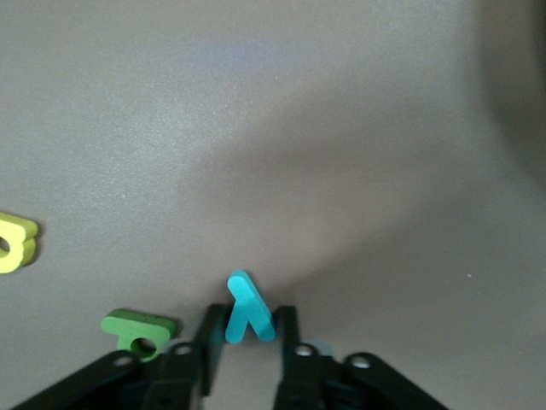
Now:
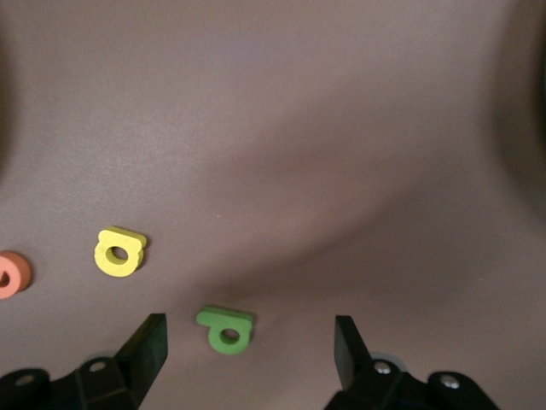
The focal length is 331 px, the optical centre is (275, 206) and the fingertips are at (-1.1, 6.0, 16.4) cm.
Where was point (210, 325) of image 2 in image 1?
[118, 334]
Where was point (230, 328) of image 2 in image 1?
[144, 337]
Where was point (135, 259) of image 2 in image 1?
[19, 250]
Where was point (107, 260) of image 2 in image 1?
out of view
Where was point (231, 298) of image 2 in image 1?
[153, 301]
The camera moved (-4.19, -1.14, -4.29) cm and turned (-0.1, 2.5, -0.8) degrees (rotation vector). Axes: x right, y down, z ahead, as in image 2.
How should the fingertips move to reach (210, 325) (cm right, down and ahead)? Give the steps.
In image 1: (118, 334)
Lens distortion: small
With the camera's turn undone = (118, 334) rotated by (0.1, -2.5, 0.8) degrees = (98, 334)
Parallax in x = 98 - 210 = -112 px
Pixels from centre = 98 - 275 = -177 px
Depth = (focal length · move right - pixels from centre · move ahead) / parallax = (331 · (-4.19) - (-177) · (-4.29)) / (-112) = (-1386.89 - 759.33) / (-112) = -2146.22 / (-112) = 19.2 cm
Right of the camera = (x - centre x) · depth / focal length = (210 - 275) · 19.2 / 331 = -3.8 cm
Down from the camera = (y - centre y) · depth / focal length = (325 - 206) · 19.2 / 331 = 6.9 cm
Offset = (right, down, depth) - fingertips = (-3.8, 6.9, 19.2) - (-1.1, 6.0, 16.4) = (-2.7, 0.9, 2.8) cm
If I closed now, would that point be between the fingertips? no
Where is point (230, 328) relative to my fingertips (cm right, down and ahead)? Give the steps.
In image 1: (144, 337)
Lens distortion: small
With the camera's turn undone = (144, 337) rotated by (0.1, -2.5, 0.8) degrees = (125, 337)
Parallax in x = 125 - 230 = -105 px
Pixels from centre = 125 - 275 = -150 px
Depth = (focal length · move right - pixels from centre · move ahead) / parallax = (331 · (-4.19) - (-150) · (-4.29)) / (-105) = (-1386.89 - 643.5) / (-105) = -2030.39 / (-105) = 19.3 cm
Right of the camera = (x - centre x) · depth / focal length = (230 - 275) · 19.3 / 331 = -2.6 cm
Down from the camera = (y - centre y) · depth / focal length = (328 - 206) · 19.3 / 331 = 7.1 cm
Offset = (right, down, depth) - fingertips = (-2.6, 7.1, 19.3) - (-1.1, 6.0, 16.4) = (-1.5, 1.1, 2.9) cm
If I closed now, would that point be between the fingertips? no
